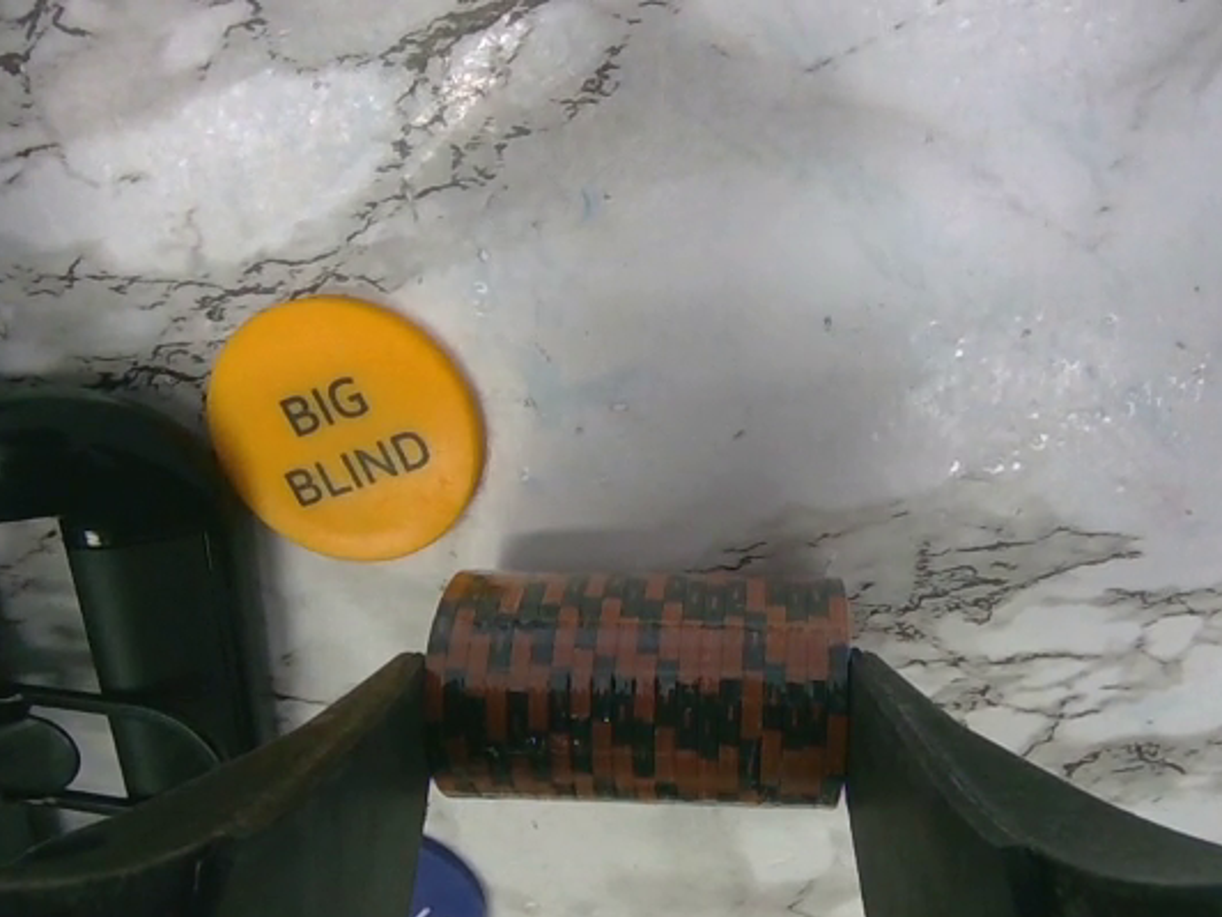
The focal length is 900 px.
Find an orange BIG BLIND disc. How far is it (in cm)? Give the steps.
Position in the image: (345, 426)
Opposite edges: (275, 308), (423, 548)
Apparent size = √((423 - 275)² + (548 - 308)²) = 282 px
Physical size ≈ 4.8 cm
Distance from the camera = focal length · physical size / apparent size = 900 · 4.8 / 282 = 15.3 cm
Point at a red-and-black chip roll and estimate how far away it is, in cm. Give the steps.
Position in the image: (639, 688)
Opposite edges: (427, 680), (845, 691)
Apparent size = √((845 - 427)² + (691 - 680)²) = 418 px
Physical size ≈ 6.3 cm
Distance from the camera = focal length · physical size / apparent size = 900 · 6.3 / 418 = 13.6 cm
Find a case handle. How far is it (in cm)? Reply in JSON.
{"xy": [136, 603], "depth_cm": 15.7}
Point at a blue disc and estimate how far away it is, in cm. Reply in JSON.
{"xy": [451, 911], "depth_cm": 21.3}
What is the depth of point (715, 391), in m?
0.155
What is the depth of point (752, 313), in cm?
14.8
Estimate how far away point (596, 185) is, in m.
0.141
